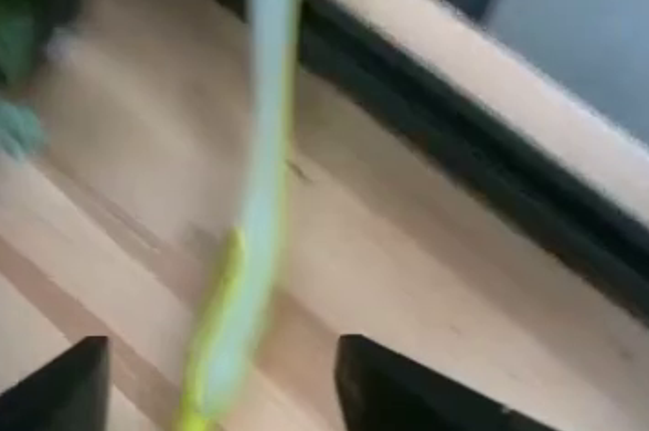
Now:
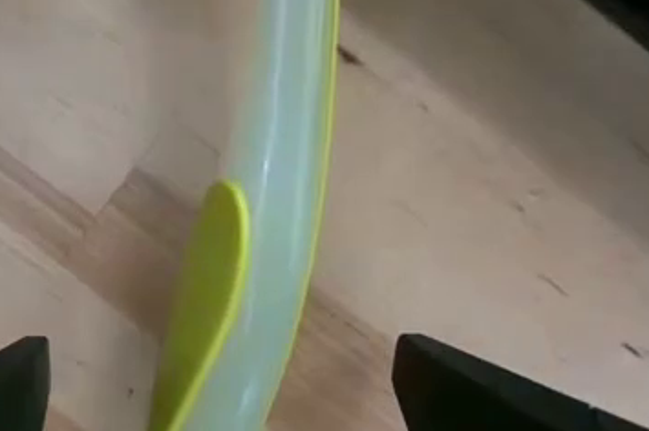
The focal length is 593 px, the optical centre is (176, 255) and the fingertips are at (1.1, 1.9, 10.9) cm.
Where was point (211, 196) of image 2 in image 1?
[227, 236]
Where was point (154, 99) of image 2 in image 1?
[200, 187]
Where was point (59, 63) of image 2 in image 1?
[156, 170]
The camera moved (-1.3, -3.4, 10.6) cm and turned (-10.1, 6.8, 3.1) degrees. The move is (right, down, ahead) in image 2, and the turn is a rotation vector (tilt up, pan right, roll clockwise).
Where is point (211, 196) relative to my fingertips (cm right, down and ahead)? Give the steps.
Same point in image 1: (227, 236)
Lens distortion: small
Without the rotation = (227, 236) rotated by (10.1, -6.8, -3.1) degrees = (153, 129)
Disparity in y = 129 - 196 = -67 px
Pixels from centre = 129 - 255 = -126 px
Depth = (focal length × move down - pixels from centre × move ahead) / disparity = (593 × (-3.4) - (-126) × 10.6) / (-67) = (-2016.2 - (-1335.6)) / (-67) = -680.6 / (-67) = 10.2 cm
Right of the camera = (x - centre x) × depth / focal length = (211 - 176) × 10.2 / 593 = 0.6 cm
Down from the camera = (y - centre y) × depth / focal length = (196 - 255) × 10.2 / 593 = -1.0 cm
From the fingertips = (right, down, depth) - fingertips = (0.6, -1.0, 10.2) - (1.1, 1.9, 10.9) = (-0.5, -2.9, -0.7) cm
If I closed now, would that point be between the fingertips? no
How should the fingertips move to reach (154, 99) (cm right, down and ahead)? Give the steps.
Same point in image 1: (200, 187)
Lens distortion: small, but the parallax is too slight for a reliable depth
Estimated depth ≈ 11.2 cm
Right of the camera = (x - centre x) × depth / focal length = (154 - 176) × 11.2 / 593 = -0.4 cm
Down from the camera = (y - centre y) × depth / focal length = (99 - 255) × 11.2 / 593 = -2.9 cm
From the fingertips = (right, down, depth) - fingertips = (-0.4, -2.9, 11.2) - (1.1, 1.9, 10.9) = (-1.5, -4.8, 0.3) cm
If I closed now, would that point be between the fingertips? no
